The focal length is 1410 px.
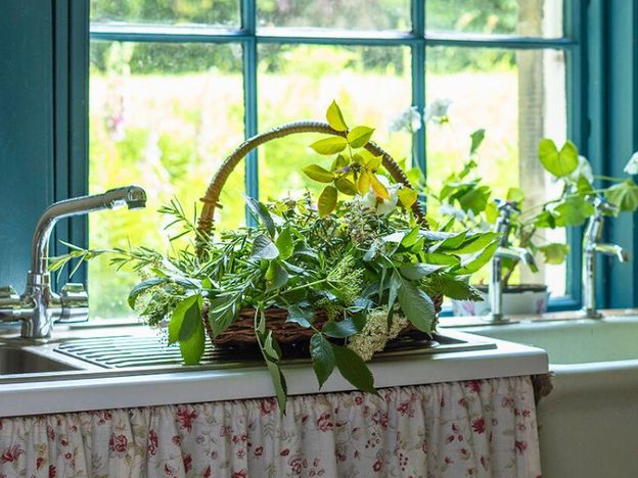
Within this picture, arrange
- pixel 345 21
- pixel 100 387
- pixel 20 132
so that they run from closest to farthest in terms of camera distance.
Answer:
pixel 100 387 < pixel 20 132 < pixel 345 21

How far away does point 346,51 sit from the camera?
8.92 ft

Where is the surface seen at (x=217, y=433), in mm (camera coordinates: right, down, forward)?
(-123, 236, 1709)

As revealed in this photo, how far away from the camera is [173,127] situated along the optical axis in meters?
2.59

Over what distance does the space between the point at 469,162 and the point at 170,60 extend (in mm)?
575

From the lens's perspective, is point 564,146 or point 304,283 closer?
point 304,283

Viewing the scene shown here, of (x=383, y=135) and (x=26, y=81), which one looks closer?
(x=26, y=81)

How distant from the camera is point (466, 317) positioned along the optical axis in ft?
8.36

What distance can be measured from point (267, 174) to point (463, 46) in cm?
50

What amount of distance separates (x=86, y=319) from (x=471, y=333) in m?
0.61

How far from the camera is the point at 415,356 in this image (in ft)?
6.17

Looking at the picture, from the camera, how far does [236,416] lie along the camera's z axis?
5.64ft

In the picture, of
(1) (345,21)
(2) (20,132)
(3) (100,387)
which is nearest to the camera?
(3) (100,387)

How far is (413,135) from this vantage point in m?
2.75

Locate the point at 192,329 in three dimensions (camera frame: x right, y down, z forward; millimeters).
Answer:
(-158, 114, 1778)

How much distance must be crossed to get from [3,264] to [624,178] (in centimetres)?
131

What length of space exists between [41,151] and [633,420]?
1029 millimetres

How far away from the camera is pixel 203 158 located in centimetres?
262

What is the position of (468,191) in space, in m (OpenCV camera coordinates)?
(0.27, -0.09, 2.57)

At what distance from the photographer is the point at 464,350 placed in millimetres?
1927

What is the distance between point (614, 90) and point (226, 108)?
85 centimetres

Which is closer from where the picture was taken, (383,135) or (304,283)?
(304,283)

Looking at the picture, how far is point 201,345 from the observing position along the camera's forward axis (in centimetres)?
178
